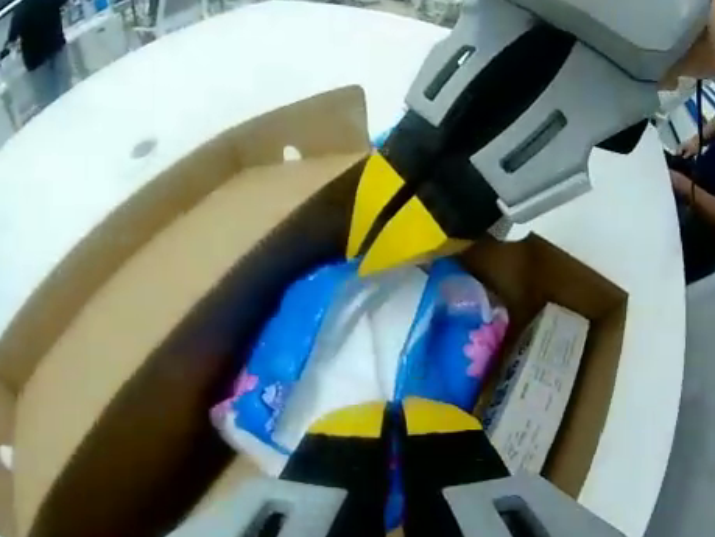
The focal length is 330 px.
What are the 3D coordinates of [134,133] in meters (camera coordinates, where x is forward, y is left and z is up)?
(0.335, 0.301, 0.170)

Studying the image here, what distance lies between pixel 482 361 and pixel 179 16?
2580 millimetres

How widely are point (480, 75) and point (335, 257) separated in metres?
0.12

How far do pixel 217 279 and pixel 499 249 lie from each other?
129 mm

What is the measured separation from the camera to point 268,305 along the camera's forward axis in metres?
0.15

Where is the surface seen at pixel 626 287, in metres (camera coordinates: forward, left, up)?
(0.222, -0.240, -0.021)

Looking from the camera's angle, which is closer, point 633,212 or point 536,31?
point 536,31

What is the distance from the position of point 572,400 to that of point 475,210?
0.10m

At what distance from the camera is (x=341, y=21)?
0.60m

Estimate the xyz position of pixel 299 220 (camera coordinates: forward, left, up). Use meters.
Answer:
(0.144, 0.026, 0.021)

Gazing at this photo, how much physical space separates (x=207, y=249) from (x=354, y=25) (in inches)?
26.57

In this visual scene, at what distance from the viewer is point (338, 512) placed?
0.174 feet

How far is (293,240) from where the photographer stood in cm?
14.7

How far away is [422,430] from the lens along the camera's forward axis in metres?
0.08

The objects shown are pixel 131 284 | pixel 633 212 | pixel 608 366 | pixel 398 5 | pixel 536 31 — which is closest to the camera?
pixel 536 31

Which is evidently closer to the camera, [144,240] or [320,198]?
[320,198]

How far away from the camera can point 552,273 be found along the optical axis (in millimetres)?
138

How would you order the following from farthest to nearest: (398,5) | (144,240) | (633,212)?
(398,5) > (633,212) > (144,240)

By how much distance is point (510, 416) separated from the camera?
0.12 metres

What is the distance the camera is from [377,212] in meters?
0.13

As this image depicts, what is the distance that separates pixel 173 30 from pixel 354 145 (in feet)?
7.99

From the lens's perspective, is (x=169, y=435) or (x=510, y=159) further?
(x=169, y=435)

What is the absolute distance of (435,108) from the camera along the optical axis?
0.11 meters
